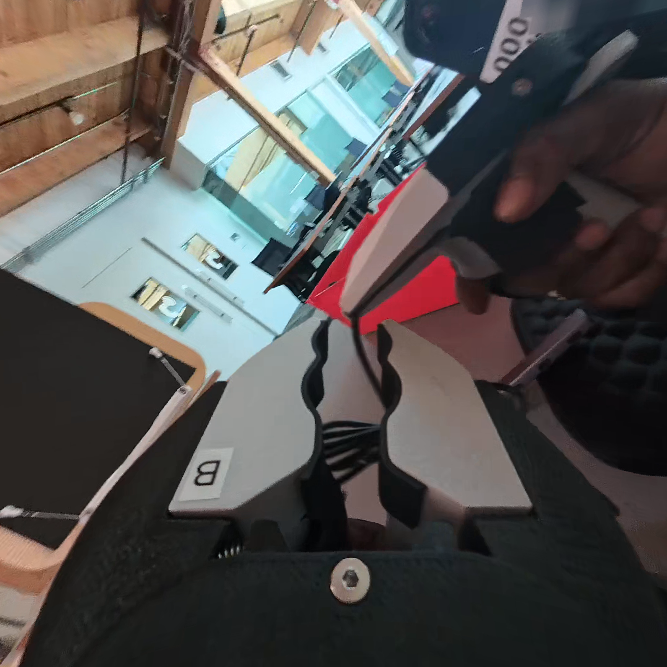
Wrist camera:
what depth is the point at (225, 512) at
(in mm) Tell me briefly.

The camera sees the point at (225, 512) at a depth of 64 mm.

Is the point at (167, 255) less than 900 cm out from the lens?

Yes

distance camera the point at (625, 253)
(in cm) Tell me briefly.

The point at (625, 253) lies at roughly 12.7 cm from the camera.

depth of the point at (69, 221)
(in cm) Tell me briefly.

Measured from the camera, the point at (69, 221) is 425.9 cm away.

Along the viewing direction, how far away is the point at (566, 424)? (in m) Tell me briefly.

Relative to the camera, the point at (566, 424) sits at a depth of 0.170 m.

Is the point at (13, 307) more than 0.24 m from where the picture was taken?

Yes

